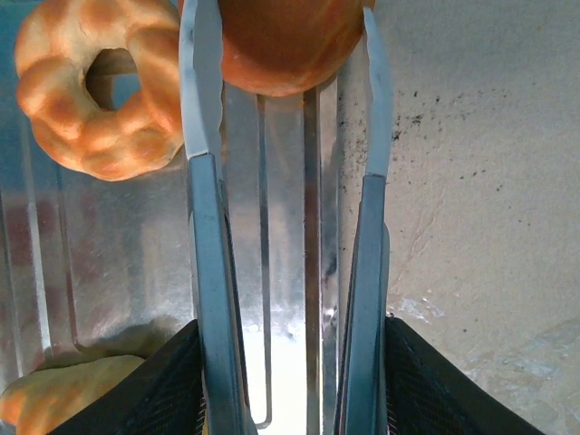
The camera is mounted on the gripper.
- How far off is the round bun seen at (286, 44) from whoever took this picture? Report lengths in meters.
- 0.143 meters
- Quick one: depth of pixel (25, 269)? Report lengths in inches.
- 9.2 inches
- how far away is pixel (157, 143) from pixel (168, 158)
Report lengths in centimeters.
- 1.0 centimeters
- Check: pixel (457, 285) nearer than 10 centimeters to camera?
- Nope
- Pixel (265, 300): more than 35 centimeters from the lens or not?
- Nope
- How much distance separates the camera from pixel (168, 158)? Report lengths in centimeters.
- 19.3 centimeters
